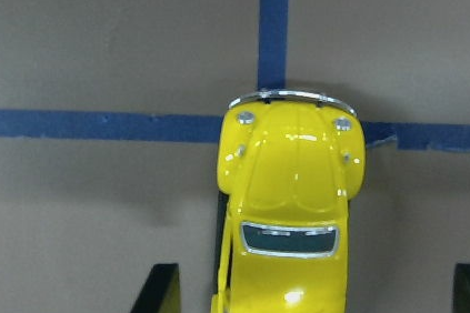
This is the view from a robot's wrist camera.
Q: How far must I translate sideways so my jaws align with the yellow beetle car at (x=291, y=144)?
A: 0.7 cm to the left, approximately.
Q: For the tool to point directly at the yellow beetle car at (x=291, y=144), does it move up or down in the camera picture?
A: It's up.
Q: Give me the depth of the yellow beetle car at (x=291, y=144).
A: Approximately 15.3 cm.
